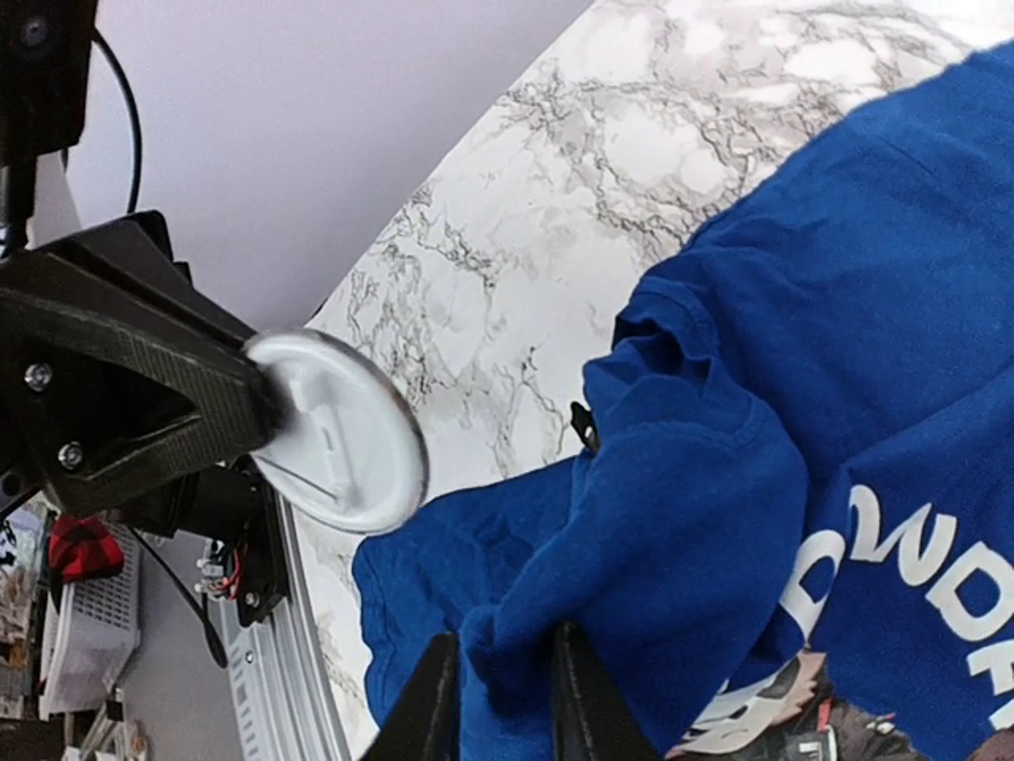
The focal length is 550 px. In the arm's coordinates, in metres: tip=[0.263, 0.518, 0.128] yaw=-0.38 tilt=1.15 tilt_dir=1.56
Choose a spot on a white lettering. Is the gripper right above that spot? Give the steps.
White lettering: pixel (916, 566)
Spot straight below the gripper: (499, 653)
Error right in the image ≈ 0.080 m
Error up in the image ≈ 0.010 m
Image right, in the arm's axes = (cos(yaw), sin(yaw)) = (cos(-0.38), sin(-0.38)) = (0.929, -0.371)
Image up, in the arm's axes = (-sin(yaw), cos(yaw)) = (0.371, 0.929)
Move = error right × image right + error up × image up = 0.080 × (0.929, -0.371) + 0.010 × (0.371, 0.929) = (0.078, -0.020) m
New position = tip + move = (0.263, 0.518) + (0.078, -0.020) = (0.341, 0.498) m
Length of the move = √(0.078² + (-0.020)²) = 0.081 m
Lined up (within 0.02 m)? 0.081 ≥ 0.02, so no
